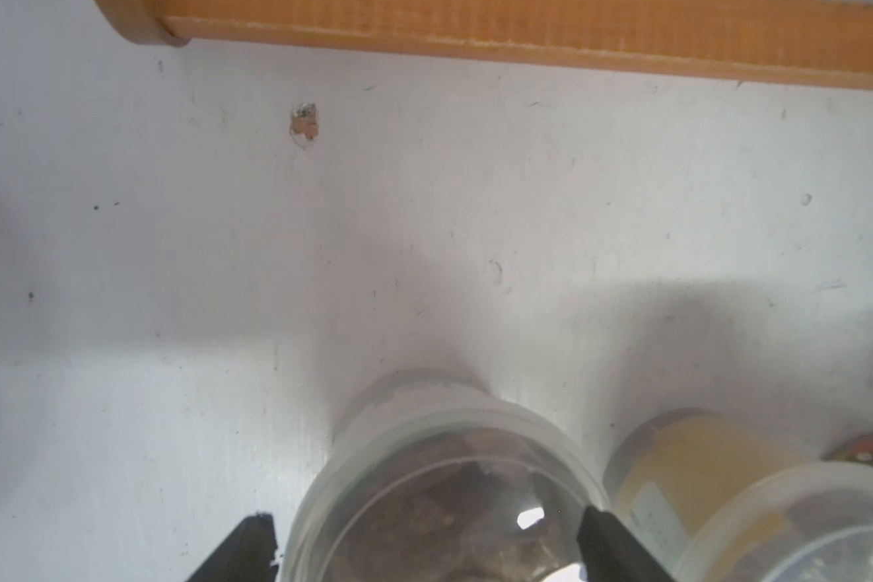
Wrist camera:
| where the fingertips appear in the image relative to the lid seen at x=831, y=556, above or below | above |
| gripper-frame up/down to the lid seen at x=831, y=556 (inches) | 0.7 down |
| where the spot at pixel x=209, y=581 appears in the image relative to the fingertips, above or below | below |
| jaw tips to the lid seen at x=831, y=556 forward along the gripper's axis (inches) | 0.2 |
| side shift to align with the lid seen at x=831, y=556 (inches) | 4.1 to the right |
